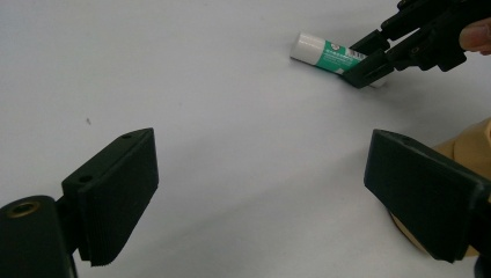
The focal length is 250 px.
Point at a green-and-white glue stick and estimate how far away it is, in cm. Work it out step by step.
Pixel: (324, 51)
Edge pixels: (294, 44), (354, 65)
Size in the image = sqrt((354 - 294)^2 + (65 - 44)^2) = 64 px
True size ≈ 6.1 cm
Depth = focal length * true size / size in the image = 250 * 6.1 / 64 = 23.8 cm
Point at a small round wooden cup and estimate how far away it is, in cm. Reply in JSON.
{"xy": [469, 144], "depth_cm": 14.0}
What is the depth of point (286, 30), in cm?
27.7
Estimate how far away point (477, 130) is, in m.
0.141
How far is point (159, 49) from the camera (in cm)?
21.9
